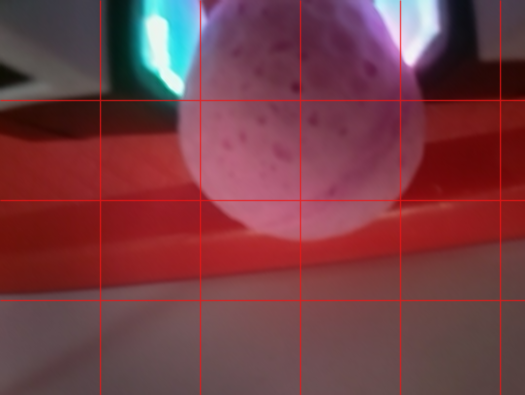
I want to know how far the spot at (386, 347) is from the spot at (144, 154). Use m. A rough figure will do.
0.07
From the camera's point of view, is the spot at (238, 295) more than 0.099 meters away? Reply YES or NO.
NO
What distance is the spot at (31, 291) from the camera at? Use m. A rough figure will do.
0.09
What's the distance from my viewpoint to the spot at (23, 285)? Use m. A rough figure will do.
0.09
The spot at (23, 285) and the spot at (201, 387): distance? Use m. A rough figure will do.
0.07
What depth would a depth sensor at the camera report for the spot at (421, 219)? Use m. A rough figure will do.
0.06
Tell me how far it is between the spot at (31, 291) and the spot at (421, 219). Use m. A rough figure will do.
0.11
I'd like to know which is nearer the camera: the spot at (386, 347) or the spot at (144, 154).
spot at (386, 347)
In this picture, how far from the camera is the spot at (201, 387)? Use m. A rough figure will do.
0.06
